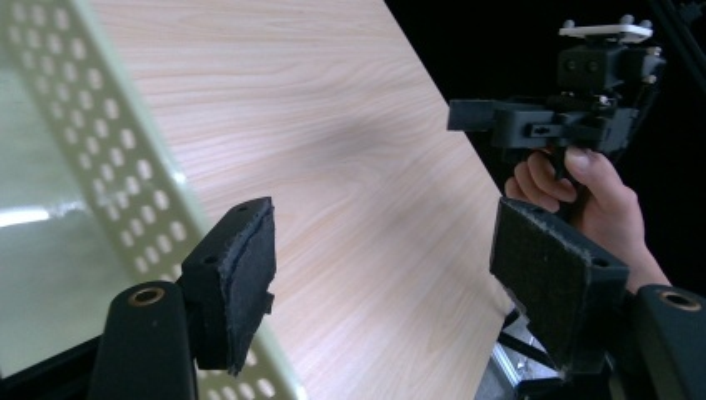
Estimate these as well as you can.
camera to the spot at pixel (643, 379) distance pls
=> 0.060 m
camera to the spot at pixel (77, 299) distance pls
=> 0.175 m
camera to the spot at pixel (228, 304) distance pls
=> 0.070 m
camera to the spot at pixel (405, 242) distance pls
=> 0.373 m
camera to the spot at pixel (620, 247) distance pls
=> 0.300 m
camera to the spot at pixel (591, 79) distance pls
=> 0.268 m
